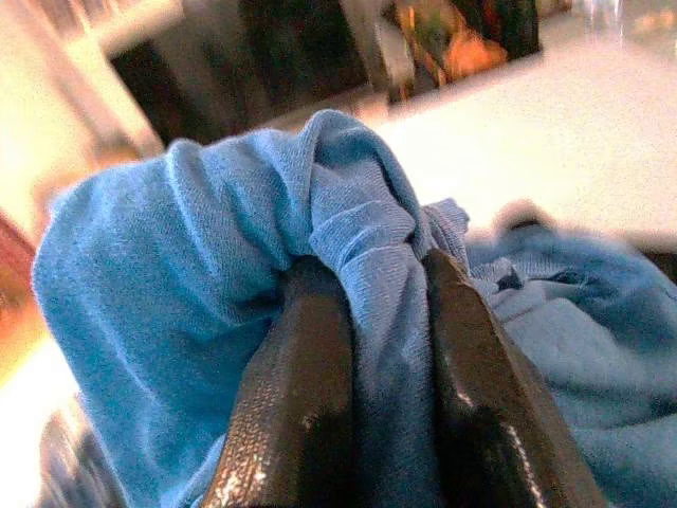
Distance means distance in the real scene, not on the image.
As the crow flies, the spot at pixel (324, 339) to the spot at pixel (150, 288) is 2 inches.
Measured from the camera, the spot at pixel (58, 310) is 4 inches away.
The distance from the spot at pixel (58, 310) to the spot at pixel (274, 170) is 2 inches.
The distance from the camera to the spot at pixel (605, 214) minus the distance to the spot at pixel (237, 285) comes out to 10 inches.
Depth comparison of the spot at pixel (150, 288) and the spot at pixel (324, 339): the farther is the spot at pixel (150, 288).
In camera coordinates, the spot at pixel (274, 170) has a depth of 4 inches.
